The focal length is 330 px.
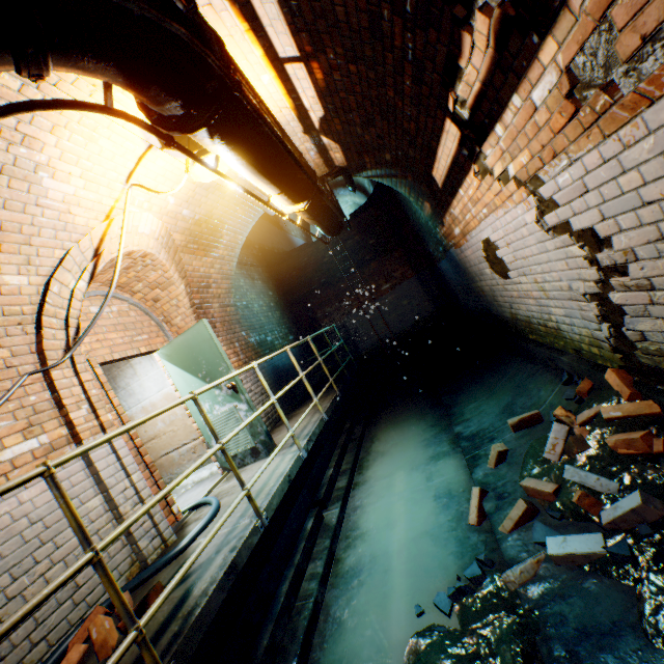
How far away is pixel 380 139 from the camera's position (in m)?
4.32

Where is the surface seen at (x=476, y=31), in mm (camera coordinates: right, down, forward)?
(805, -1672, 1848)

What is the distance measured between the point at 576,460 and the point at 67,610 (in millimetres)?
4106

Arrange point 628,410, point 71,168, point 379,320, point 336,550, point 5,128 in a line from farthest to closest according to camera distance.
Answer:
point 379,320
point 336,550
point 71,168
point 5,128
point 628,410

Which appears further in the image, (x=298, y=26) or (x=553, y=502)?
(x=298, y=26)

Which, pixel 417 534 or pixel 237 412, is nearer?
pixel 417 534

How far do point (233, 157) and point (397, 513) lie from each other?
3791mm

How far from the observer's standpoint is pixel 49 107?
1417 mm

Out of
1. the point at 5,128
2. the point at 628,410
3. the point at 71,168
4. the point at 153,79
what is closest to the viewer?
the point at 153,79

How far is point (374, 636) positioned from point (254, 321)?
6.62m

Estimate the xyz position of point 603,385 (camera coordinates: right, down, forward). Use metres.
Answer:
(2.31, 0.45, 2.82)

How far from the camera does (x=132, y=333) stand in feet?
15.3

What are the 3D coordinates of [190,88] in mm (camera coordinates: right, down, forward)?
(-738, -1267, 1729)

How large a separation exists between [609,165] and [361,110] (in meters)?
2.89

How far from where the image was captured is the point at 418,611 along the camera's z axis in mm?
2406

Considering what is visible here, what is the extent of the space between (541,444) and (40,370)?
4618mm

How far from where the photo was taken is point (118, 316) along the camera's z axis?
15.1ft

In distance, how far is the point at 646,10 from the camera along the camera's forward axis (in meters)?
1.10

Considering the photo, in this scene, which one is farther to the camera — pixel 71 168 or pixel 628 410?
pixel 71 168

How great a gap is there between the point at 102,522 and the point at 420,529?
3.02 meters

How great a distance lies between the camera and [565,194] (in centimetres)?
207

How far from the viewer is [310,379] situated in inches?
377

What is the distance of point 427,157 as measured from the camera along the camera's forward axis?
13.0ft
